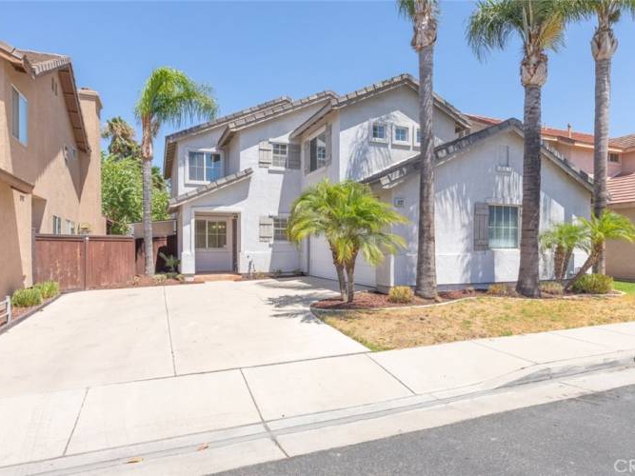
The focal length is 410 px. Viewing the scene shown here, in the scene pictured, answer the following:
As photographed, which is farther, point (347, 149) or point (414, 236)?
point (347, 149)

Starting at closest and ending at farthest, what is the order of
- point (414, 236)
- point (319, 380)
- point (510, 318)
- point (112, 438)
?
1. point (112, 438)
2. point (319, 380)
3. point (510, 318)
4. point (414, 236)

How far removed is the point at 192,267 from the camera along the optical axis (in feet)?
56.8

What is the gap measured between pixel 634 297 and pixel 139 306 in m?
14.7

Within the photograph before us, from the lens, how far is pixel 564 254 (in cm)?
1347

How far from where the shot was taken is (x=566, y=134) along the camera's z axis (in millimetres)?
25758

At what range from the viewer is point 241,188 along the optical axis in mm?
18075

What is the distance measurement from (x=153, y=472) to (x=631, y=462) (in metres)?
4.38

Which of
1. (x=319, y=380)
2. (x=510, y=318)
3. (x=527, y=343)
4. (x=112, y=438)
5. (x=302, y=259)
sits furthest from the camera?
(x=302, y=259)

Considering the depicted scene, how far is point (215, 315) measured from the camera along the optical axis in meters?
9.93

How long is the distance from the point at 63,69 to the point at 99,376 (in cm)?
1466

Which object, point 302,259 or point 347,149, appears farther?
point 302,259

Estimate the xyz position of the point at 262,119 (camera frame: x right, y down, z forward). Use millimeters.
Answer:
(-2455, -5324, 18370)

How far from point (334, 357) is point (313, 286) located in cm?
815

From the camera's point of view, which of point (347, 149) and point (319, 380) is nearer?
point (319, 380)

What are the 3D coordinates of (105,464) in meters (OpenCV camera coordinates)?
(-1.98, 2.12, 3.91)

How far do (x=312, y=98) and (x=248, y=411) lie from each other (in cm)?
1693

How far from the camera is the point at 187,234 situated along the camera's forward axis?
17.4 meters

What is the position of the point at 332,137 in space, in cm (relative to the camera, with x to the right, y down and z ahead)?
(60, -382, 1540)

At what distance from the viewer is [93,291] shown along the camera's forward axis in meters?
14.4

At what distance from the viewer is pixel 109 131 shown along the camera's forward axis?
1544 inches

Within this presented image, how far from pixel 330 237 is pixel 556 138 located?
18.5 m

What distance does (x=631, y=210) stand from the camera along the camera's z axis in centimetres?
1712
